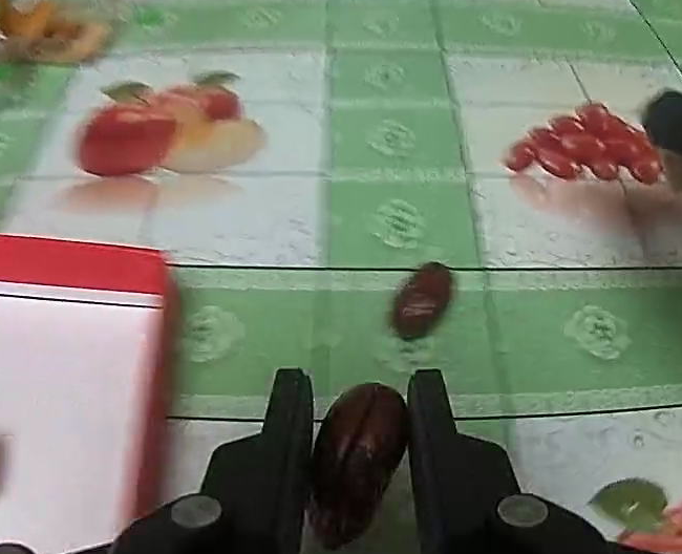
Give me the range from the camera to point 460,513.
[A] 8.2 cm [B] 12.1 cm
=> [A] 8.2 cm
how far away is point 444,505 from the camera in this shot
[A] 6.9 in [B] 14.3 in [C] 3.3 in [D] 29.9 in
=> [C] 3.3 in
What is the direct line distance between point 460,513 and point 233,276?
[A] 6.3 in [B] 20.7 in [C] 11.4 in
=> [A] 6.3 in
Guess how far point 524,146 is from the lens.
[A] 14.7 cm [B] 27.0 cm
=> [B] 27.0 cm
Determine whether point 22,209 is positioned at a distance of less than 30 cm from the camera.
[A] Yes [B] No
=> [A] Yes
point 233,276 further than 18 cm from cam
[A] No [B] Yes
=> [B] Yes
